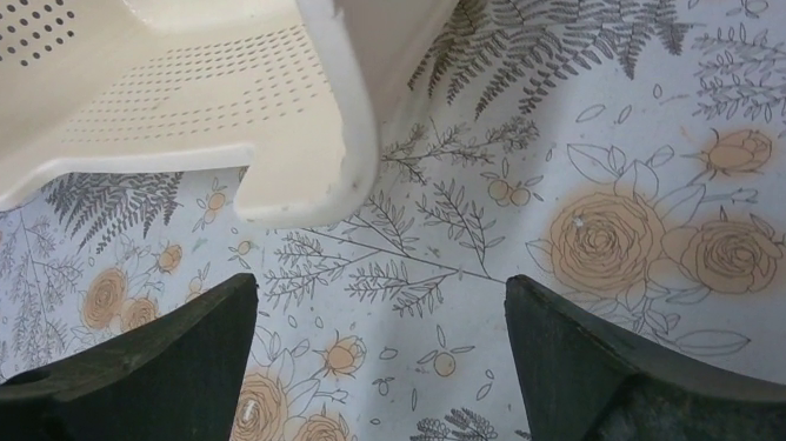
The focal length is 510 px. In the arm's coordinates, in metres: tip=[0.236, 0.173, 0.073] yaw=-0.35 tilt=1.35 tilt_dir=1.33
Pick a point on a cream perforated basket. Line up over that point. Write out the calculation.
Cream perforated basket: pixel (147, 53)
Where the gripper would land: (460, 335)
Offset right in the image ~ -0.221 m
Offset up in the image ~ 0.233 m
Image right, in the arm's axes = (cos(yaw), sin(yaw)) = (cos(-0.35), sin(-0.35)) = (0.939, -0.343)
Image up, in the arm's axes = (-sin(yaw), cos(yaw)) = (0.343, 0.939)
Move = offset right * image right + offset up * image up = -0.221 * (0.939, -0.343) + 0.233 * (0.343, 0.939) = (-0.128, 0.295) m
Target = tip + move = (0.236, 0.173) + (-0.128, 0.295) = (0.108, 0.468) m
Length of the move = sqrt((-0.128)**2 + 0.295**2) = 0.322 m
Lined up before moving (within 0.02 m)? 0.322 >= 0.02, so no
